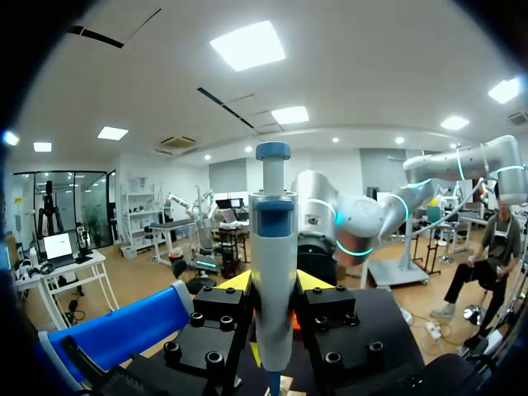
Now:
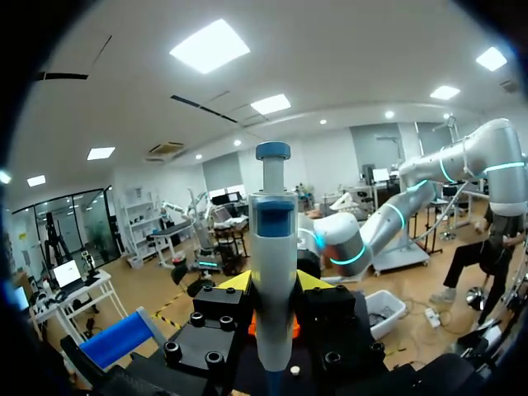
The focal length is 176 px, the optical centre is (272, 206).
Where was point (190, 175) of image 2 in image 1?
[196, 175]
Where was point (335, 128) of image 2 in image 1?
[345, 147]
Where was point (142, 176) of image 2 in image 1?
[148, 167]
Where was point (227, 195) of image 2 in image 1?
[229, 200]
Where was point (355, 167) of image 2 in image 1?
[360, 189]
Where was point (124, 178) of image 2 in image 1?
[129, 165]
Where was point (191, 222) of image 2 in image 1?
[194, 219]
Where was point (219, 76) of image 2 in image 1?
[249, 77]
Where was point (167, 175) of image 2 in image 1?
[173, 170]
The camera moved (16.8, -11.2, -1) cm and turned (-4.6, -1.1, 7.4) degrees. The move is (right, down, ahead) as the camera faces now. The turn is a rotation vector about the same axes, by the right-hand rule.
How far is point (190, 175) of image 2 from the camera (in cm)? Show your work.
Match in image 1: (196, 175)
Lens distortion: too large to triangulate
Estimated depth ≈ 578.7 cm
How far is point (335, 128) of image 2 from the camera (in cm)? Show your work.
Match in image 1: (345, 147)
Lens distortion: too large to triangulate
Estimated depth ≈ 459.5 cm
